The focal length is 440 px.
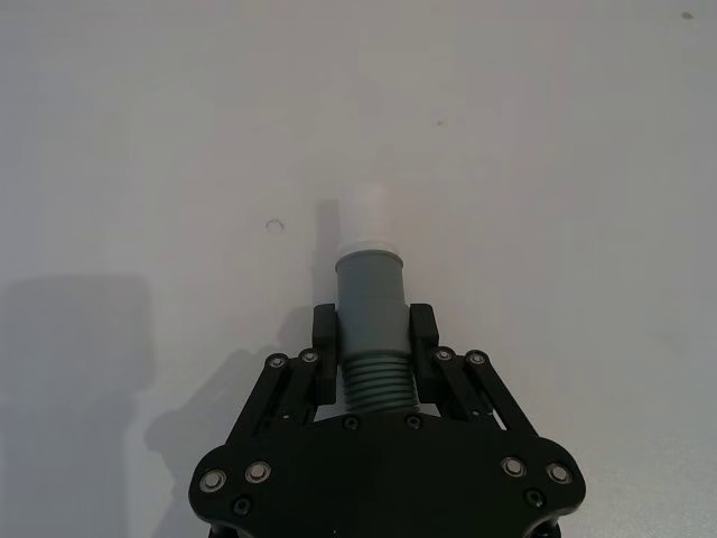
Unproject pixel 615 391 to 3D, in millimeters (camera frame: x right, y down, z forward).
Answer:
(97, 46, 164)

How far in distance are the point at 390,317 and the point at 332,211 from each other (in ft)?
0.207

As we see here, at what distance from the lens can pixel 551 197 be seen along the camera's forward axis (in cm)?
19.7

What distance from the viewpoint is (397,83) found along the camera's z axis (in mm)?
222

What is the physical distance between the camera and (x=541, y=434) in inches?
6.24

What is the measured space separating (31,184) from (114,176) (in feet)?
0.121

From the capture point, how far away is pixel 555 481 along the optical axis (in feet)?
0.320

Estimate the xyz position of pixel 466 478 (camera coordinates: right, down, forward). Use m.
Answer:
(0.024, 0.046, 0.098)

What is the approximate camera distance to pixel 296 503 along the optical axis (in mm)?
92

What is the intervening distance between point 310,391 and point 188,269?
8.0 cm

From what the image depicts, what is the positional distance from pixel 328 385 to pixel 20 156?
0.182 metres

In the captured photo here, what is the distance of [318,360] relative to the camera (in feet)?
0.491

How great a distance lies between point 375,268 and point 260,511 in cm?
9.4

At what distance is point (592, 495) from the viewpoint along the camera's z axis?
0.150 m

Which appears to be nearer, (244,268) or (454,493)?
(454,493)

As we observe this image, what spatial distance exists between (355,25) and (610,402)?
22.0 cm

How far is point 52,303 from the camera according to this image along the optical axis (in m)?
0.177

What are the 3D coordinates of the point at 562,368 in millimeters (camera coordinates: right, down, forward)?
(79, 37, 168)

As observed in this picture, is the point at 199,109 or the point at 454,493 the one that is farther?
the point at 199,109

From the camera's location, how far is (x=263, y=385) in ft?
0.463
